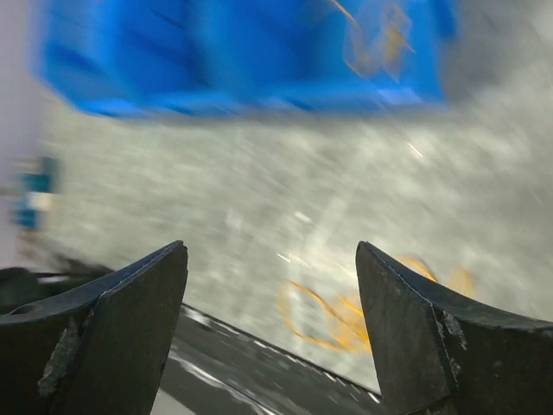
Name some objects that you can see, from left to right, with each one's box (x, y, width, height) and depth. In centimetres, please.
- blue plastic bin: [41, 0, 153, 116]; 32.5 cm
- orange cord: [278, 257, 196, 96]; 30.0 cm

